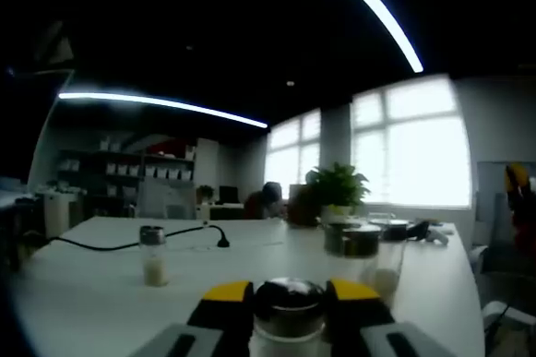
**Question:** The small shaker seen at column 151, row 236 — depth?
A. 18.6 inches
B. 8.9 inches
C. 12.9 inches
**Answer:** B

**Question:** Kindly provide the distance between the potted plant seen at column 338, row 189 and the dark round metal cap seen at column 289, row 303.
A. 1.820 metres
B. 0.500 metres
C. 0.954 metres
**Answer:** C

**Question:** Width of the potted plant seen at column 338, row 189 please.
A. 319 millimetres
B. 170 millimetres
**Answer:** A

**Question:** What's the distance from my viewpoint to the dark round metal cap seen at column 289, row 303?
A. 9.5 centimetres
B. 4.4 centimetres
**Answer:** A

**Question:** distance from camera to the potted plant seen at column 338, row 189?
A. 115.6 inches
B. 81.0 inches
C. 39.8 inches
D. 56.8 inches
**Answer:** C

